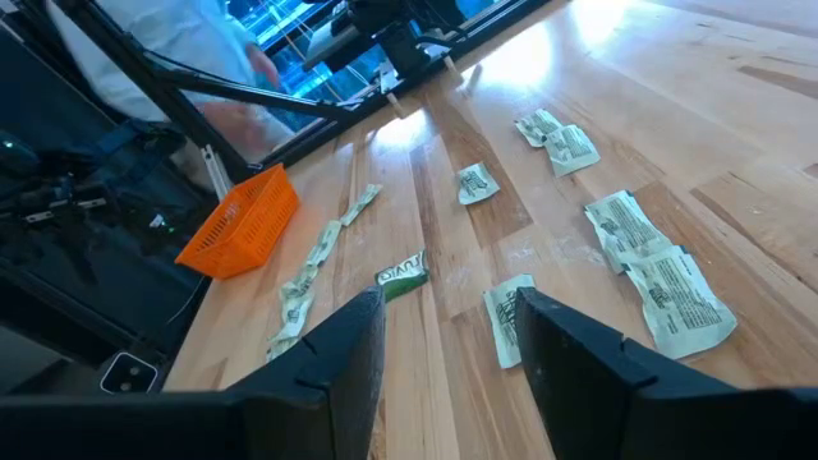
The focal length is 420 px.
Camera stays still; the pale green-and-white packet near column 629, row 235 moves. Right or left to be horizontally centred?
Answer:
left
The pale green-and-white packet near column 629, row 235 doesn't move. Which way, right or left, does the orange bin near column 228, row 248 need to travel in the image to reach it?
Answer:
right
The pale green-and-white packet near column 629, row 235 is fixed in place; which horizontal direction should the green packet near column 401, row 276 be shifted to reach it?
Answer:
right
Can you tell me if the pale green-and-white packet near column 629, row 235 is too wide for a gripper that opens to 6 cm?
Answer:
nope
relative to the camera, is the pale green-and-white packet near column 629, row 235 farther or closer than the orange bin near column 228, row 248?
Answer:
closer
